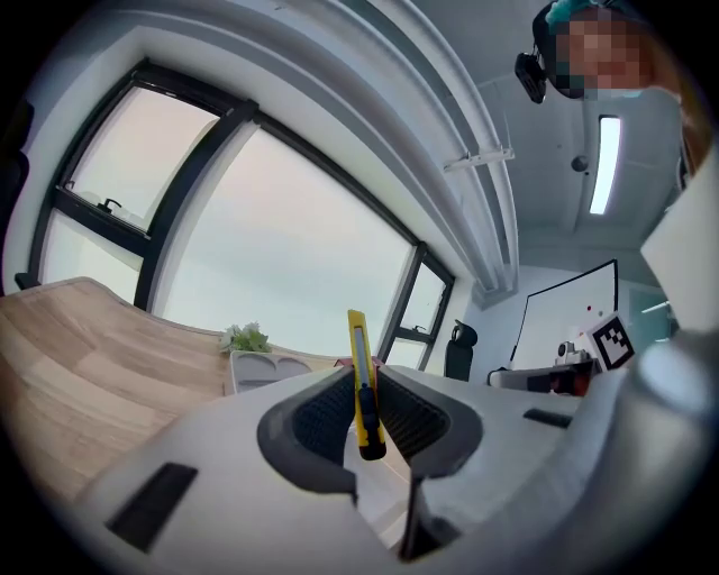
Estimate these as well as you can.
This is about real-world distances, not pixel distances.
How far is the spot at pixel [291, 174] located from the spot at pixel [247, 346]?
913 millimeters
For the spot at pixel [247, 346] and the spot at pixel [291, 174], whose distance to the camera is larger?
the spot at pixel [291, 174]
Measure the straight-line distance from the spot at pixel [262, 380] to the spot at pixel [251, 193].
891 millimeters
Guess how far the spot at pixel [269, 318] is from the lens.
894 millimeters
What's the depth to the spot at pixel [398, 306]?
1447 millimeters
